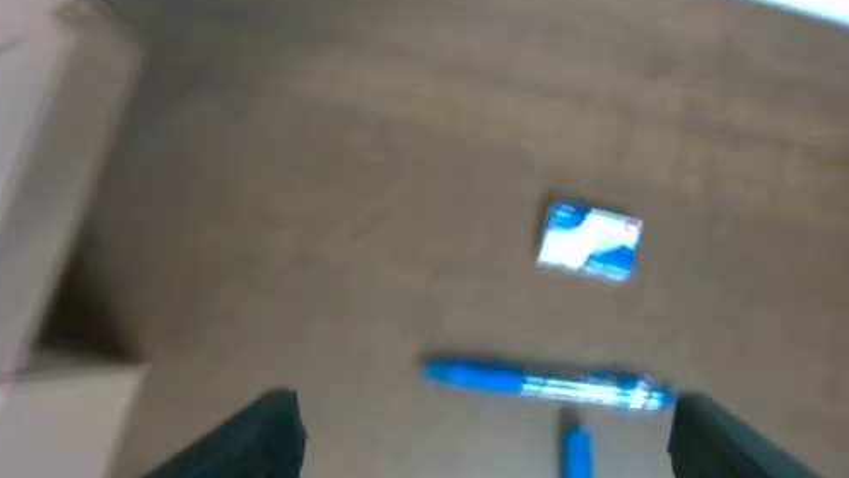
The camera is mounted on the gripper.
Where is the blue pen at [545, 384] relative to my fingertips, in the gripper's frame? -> Right: 1.2 inches, down: 5.5 inches, forward: 6.5 inches
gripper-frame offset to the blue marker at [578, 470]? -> Right: 1.8 inches, down: 6.8 inches, forward: 5.3 inches
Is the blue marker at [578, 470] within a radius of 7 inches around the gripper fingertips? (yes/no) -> No
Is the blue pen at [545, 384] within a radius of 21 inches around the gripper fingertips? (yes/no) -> Yes
